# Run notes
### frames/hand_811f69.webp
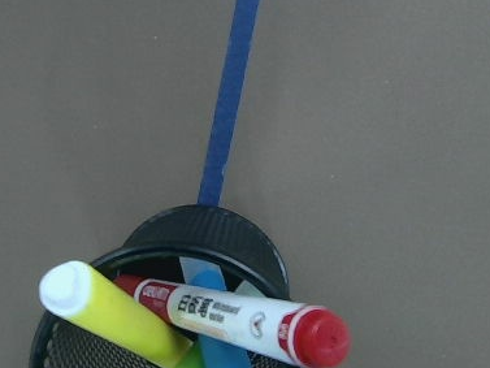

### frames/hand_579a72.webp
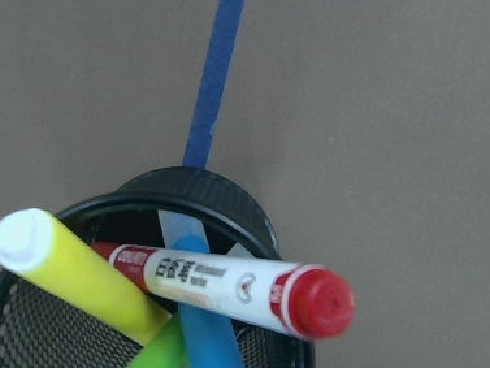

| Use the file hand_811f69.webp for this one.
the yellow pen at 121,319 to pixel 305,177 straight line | 12.4 cm |
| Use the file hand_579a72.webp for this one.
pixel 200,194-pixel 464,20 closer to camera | Pixel 200,194 |
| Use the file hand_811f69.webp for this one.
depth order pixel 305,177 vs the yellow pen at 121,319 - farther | Pixel 305,177 |
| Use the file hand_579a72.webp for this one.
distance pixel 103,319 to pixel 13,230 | 5.0 cm |
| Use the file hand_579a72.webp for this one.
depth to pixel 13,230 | 12.9 cm |
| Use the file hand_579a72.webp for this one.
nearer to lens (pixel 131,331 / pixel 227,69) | Pixel 131,331 |
